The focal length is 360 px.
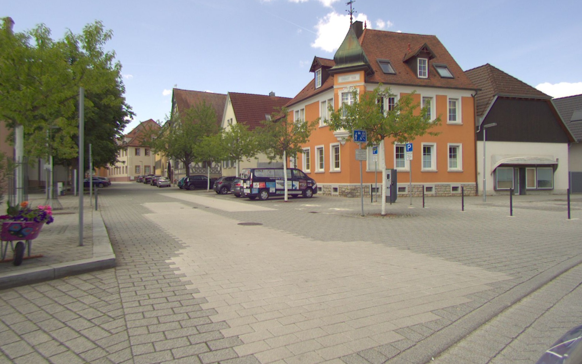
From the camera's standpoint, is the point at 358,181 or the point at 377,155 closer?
the point at 377,155

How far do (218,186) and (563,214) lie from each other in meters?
22.6

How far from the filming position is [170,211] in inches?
582

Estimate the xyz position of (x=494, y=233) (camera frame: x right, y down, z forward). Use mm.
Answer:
(5125, 1248, 9449)

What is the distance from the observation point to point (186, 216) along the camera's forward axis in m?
12.8

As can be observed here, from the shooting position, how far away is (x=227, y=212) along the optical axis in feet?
47.7

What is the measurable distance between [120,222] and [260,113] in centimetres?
3625

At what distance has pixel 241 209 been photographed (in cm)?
1585

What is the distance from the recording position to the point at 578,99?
3663 cm

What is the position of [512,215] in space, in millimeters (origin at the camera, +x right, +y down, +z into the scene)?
(7990, 1154, 13558)

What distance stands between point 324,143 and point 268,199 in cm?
717

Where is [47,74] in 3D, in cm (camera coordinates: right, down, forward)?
(-527, -224, 743)

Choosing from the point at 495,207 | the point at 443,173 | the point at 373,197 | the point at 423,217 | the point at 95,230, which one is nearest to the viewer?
the point at 95,230

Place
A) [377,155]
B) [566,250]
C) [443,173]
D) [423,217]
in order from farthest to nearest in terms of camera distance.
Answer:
[443,173], [377,155], [423,217], [566,250]

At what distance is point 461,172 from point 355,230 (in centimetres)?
2029

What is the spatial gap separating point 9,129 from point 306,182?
82.1 ft

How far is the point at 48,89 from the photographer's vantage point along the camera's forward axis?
7.83 meters

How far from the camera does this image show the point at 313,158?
93.0ft

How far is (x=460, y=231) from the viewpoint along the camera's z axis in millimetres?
9694

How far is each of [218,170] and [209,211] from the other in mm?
39355

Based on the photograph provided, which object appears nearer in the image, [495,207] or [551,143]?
[495,207]

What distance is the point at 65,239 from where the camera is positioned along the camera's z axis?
709 centimetres

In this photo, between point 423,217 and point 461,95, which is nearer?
point 423,217
